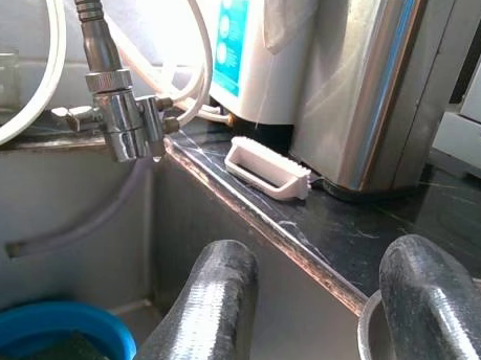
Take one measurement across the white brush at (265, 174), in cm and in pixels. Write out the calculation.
Actual size ≈ 3.7 cm
Edges: (258, 190), (277, 152)
Size in the image = √((277 - 258)² + (190 - 152)²) = 42 px
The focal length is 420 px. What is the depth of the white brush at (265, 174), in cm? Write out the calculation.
Depth = focal length × actual size / size in the image = 420 × 3.7 / 42 = 37.0 cm
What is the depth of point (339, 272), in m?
0.267
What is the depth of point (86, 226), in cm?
41.8
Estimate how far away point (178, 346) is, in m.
0.060
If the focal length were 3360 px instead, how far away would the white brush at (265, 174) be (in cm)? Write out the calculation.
Depth = focal length × actual size / size in the image = 3360 × 3.7 / 42 = 296.0 cm
